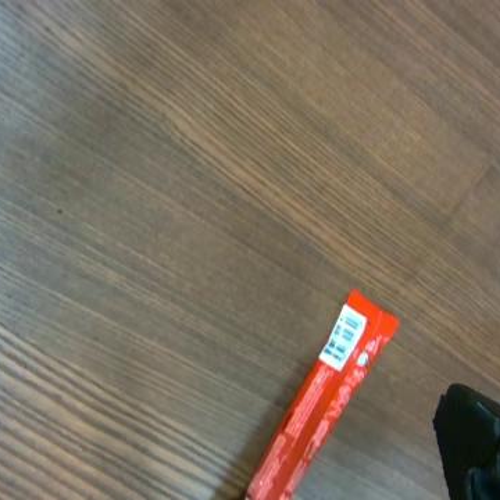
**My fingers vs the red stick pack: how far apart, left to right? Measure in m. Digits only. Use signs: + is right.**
0.083

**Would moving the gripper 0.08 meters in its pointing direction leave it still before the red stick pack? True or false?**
true

